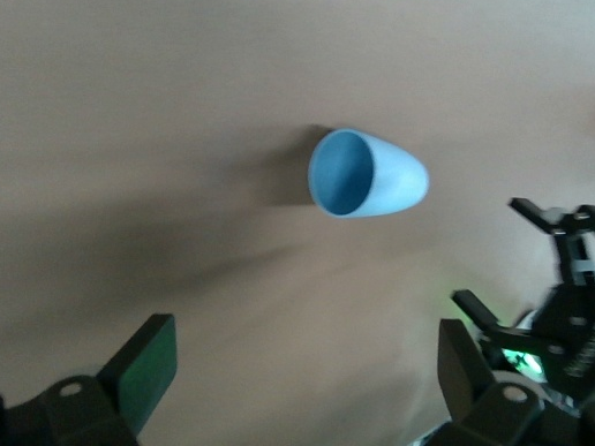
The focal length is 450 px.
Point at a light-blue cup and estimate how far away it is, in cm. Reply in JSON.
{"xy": [363, 175], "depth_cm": 44.4}
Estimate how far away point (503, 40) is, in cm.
52.3
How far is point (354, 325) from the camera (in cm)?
58.0
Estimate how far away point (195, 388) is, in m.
0.450
